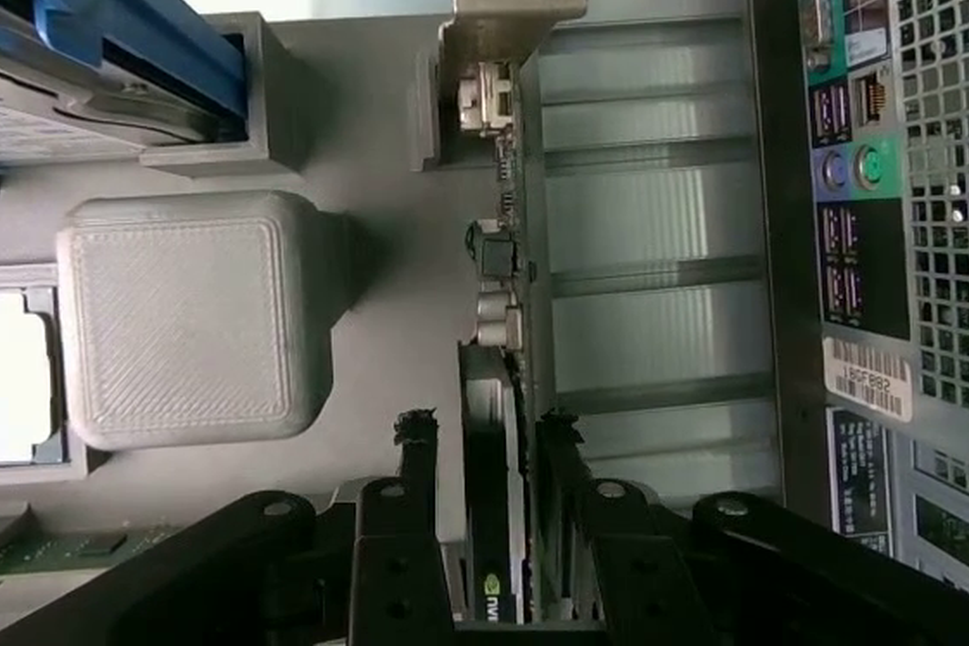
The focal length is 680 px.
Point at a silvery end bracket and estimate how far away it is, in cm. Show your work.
Position in the image: (498, 9)
Edge pixels: (454, 10), (578, 18)
Size in the image = sqrt((578 - 454)^2 + (18 - 10)^2) = 124 px
True size: about 1.9 cm
Distance = focal length * true size / size in the image = 680 * 1.9 / 124 = 10.4 cm
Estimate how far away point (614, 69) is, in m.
0.221
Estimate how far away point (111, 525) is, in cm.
21.5
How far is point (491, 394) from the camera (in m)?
0.143
